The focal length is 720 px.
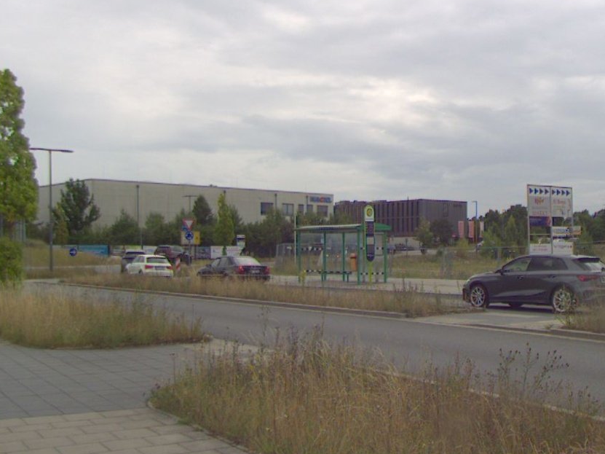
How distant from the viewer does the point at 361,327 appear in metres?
13.4

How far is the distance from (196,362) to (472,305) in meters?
10.1

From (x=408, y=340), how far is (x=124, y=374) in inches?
180

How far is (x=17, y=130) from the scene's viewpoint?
772 inches

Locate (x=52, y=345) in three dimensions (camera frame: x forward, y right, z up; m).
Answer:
(11.80, -3.95, -1.83)

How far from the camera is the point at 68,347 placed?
38.4ft

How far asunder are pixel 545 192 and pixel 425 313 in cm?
910

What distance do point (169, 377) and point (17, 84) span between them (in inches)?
553

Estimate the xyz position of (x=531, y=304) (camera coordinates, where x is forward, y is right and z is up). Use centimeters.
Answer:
(1787, 588, -191)

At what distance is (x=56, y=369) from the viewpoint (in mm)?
9595

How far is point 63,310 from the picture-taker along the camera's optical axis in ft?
51.8

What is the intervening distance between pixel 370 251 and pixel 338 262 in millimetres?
3765

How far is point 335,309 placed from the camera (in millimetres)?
17038

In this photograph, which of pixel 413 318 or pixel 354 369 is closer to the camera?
pixel 354 369

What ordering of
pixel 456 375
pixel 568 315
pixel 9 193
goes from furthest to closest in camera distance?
pixel 9 193, pixel 568 315, pixel 456 375

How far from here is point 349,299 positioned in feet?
58.7

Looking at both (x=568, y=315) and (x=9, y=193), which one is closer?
(x=568, y=315)

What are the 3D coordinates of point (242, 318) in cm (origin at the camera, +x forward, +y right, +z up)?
(1621, -130, -197)

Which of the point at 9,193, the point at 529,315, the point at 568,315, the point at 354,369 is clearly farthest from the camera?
the point at 9,193

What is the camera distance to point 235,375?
25.8 feet

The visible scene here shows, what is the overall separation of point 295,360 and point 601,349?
448cm

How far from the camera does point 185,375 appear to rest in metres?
7.60

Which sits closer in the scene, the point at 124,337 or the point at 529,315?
the point at 124,337
